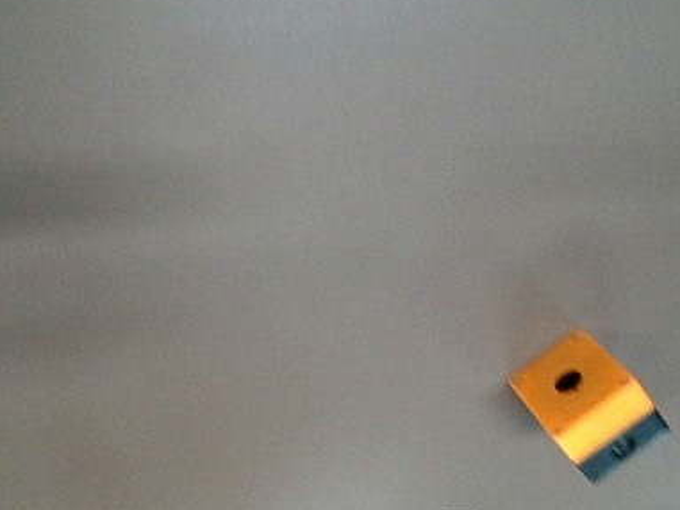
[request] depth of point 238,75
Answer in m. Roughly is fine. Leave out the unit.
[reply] 0.41
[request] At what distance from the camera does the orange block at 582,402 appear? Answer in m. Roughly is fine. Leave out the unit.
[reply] 0.51
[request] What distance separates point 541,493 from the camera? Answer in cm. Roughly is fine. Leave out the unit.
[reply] 63
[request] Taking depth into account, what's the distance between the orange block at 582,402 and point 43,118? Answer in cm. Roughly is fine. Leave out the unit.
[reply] 41
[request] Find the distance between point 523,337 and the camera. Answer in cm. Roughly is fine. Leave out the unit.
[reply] 55
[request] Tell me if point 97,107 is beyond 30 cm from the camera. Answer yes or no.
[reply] Yes
